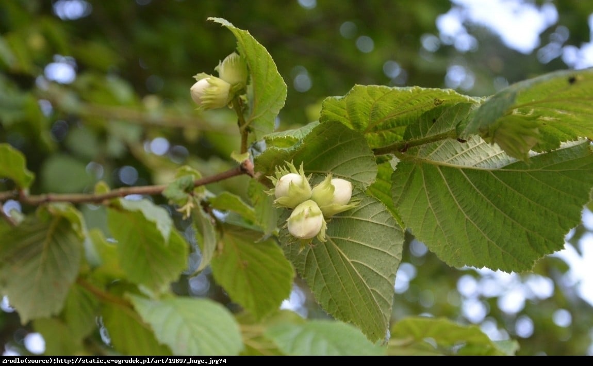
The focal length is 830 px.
What is the distance between the camera and the green leaf near (x=385, y=109)? about 393 mm
What's the distance from my viewpoint to the hazelnut cluster near (x=309, y=200)? about 373 mm
What's the distance to the hazel branch near (x=414, y=143) from the camera position? about 396 mm
please estimate depth for pixel (x=137, y=273) about 589 mm
Can you tell how far pixel (x=341, y=118) is from the camera? about 403 mm
Please tell me the depth of the pale green nut shell near (x=307, y=221) as seen from the camera. about 364 mm
Distance from the hazelnut cluster near (x=309, y=200) to the hazel branch near (x=414, y=143)? about 62 mm
So how far away from us is pixel (x=438, y=132) in this picture? about 387 mm
